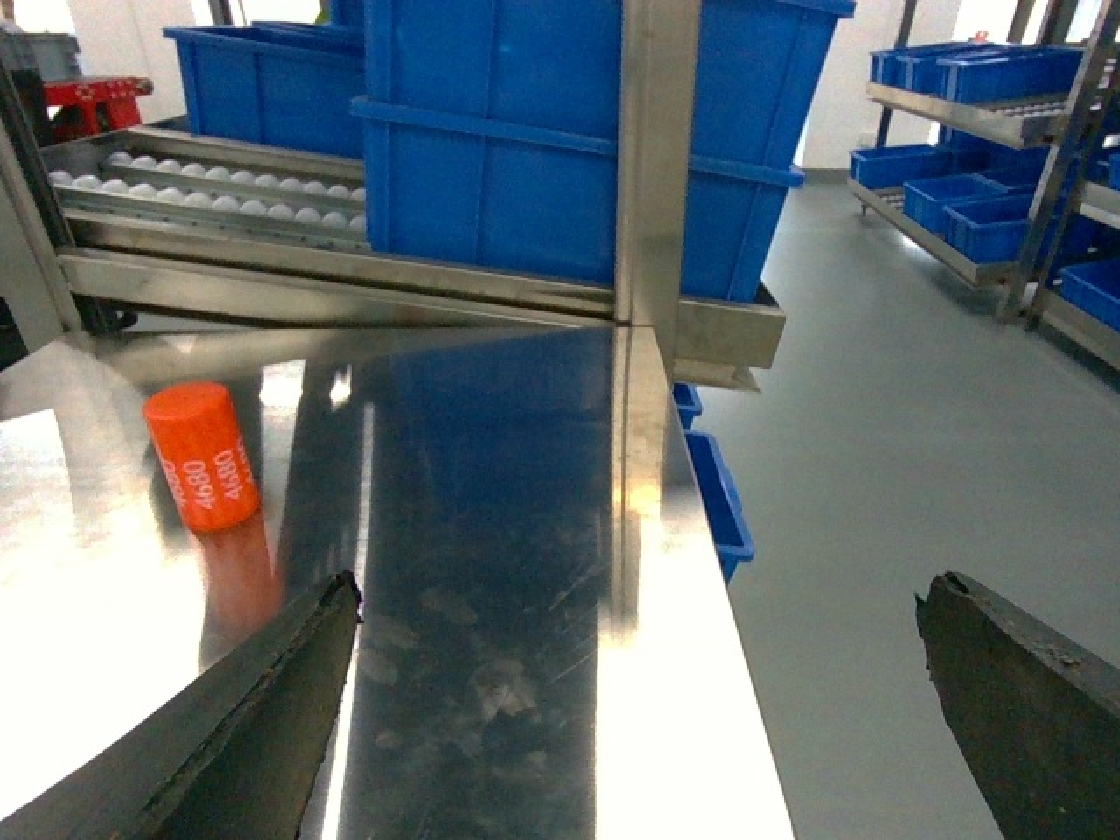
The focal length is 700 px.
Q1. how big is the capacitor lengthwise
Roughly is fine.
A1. 9 centimetres

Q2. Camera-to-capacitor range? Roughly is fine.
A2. 41 centimetres

